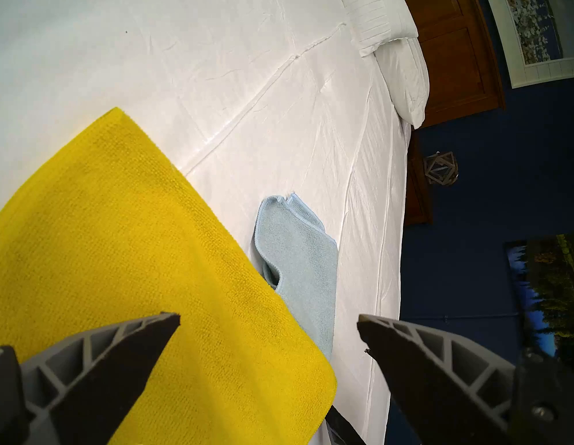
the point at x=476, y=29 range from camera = 53.4 in
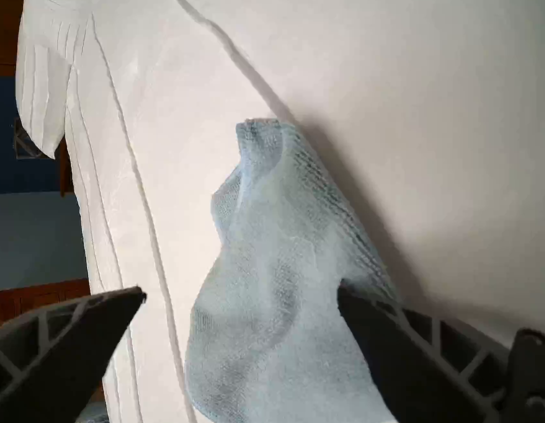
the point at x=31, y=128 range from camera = 44.2 in
